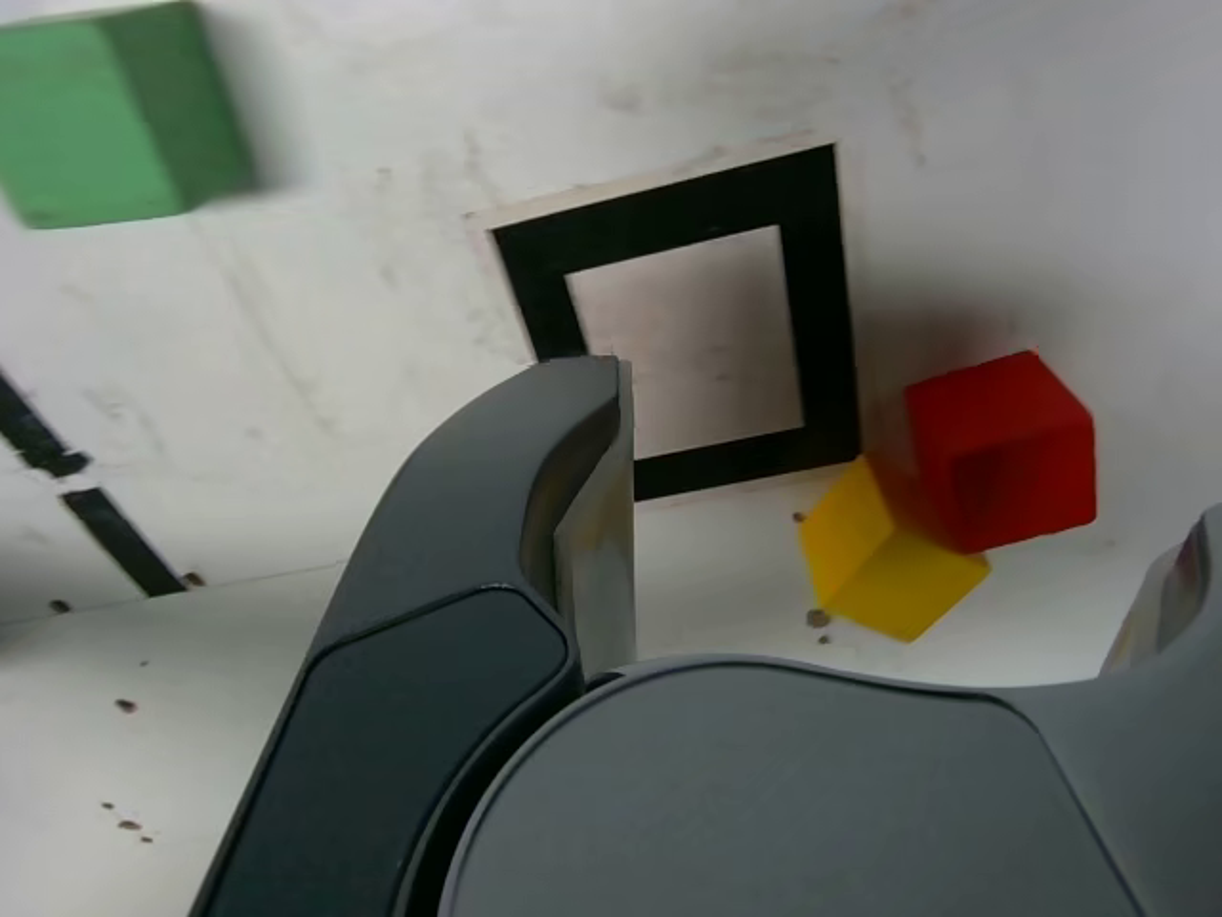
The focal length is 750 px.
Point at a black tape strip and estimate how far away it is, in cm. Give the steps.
Pixel: (90, 507)
Edges: (78, 491), (165, 592)
Apparent span = sqrt((165 - 78)^2 + (592 - 491)^2) = 133 px
Physical span ≈ 5.2 cm
Depth = focal length * physical span / apparent span = 750 * 5.2 / 133 = 29.3 cm
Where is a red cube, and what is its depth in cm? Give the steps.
Pixel: (1003, 438)
Edges: (984, 364), (1029, 537)
Apparent span = sqrt((1029 - 984)^2 + (537 - 364)^2) = 179 px
Physical span ≈ 5.4 cm
Depth = focal length * physical span / apparent span = 750 * 5.4 / 179 = 22.6 cm
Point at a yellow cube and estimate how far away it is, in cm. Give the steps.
Pixel: (884, 568)
Edges: (822, 501), (938, 617)
Apparent span = sqrt((938 - 822)^2 + (617 - 501)^2) = 164 px
Physical span ≈ 5.3 cm
Depth = focal length * physical span / apparent span = 750 * 5.3 / 164 = 24.2 cm
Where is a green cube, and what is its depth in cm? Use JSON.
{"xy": [117, 113], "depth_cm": 15.8}
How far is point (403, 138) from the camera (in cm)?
19.3
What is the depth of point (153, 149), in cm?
16.3
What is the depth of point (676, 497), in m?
0.26
